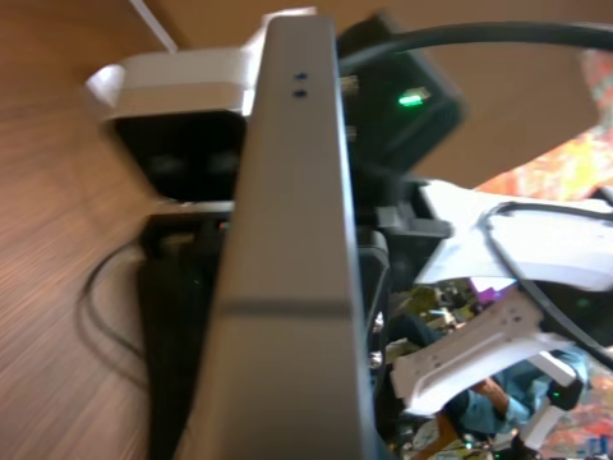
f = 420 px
### Give the depth of the spot at pixel (561,304) relative to the camera. Round it. Reply in plain English.
From where the picture was taken, the spot at pixel (561,304) is about 37 cm away.

### distance from the spot at pixel (115,225) to the spot at pixel (428,251)? Round it. Reply in plain English.
In the real scene, the spot at pixel (115,225) and the spot at pixel (428,251) are separated by 33 cm, point to point.

### is the camera less than 90 cm away from the spot at pixel (115,225)
(Y/N)
Y

### Let me know the depth of the spot at pixel (574,188). Round it. Reply in plain English.
The estimated depth of the spot at pixel (574,188) from the camera is 258 cm.

### The spot at pixel (178,36) to the spot at pixel (574,188), how far? Round it. Reply in plain English.
The estimated distance from the spot at pixel (574,188) to the spot at pixel (178,36) is 261 cm.

